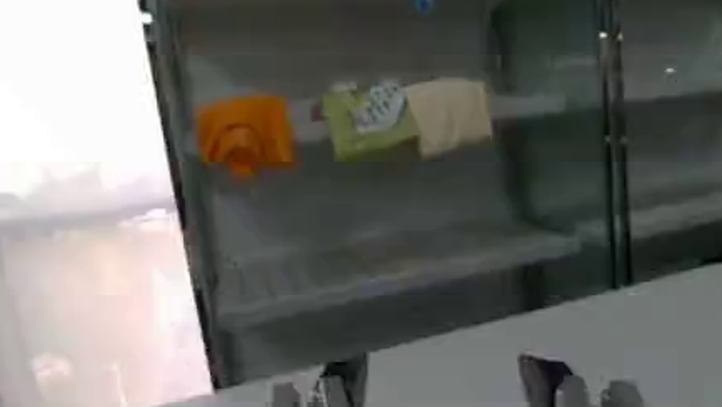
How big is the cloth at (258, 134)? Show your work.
True size ≈ 18.6 cm
Edges: (199, 147), (291, 127)
Apparent size = √((291 - 199)² + (147 - 127)²) = 94 px
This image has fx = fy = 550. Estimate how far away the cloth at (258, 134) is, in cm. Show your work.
Distance from the camera = focal length · true size / apparent size = 550 · 18.6 / 94 = 108.8 cm
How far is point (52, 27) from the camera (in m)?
1.493
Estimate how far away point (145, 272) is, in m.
1.644
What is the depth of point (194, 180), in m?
1.426
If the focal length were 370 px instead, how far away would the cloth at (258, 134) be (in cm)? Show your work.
Distance from the camera = focal length · true size / apparent size = 370 · 18.6 / 94 = 73.2 cm
